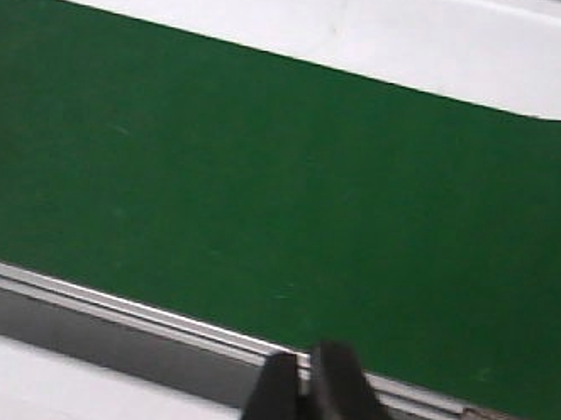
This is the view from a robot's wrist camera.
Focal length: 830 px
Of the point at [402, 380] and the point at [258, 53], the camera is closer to the point at [402, 380].
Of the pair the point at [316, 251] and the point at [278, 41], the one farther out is the point at [278, 41].
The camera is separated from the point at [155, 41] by 38.7 centimeters.
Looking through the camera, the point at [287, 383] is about 10.1 centimeters away.
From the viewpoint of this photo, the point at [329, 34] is 50.1 centimeters away.
